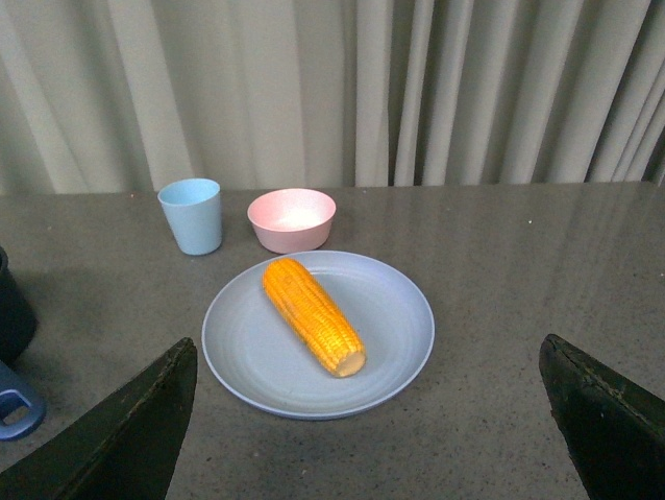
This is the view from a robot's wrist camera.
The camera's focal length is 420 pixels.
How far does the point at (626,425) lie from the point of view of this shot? Approx. 2.9 inches
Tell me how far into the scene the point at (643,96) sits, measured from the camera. Approx. 24.6 inches
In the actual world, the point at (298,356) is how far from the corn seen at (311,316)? Approx. 1.7 inches
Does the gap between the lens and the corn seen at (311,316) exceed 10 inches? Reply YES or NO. YES
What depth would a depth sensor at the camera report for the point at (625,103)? Approx. 25.1 inches
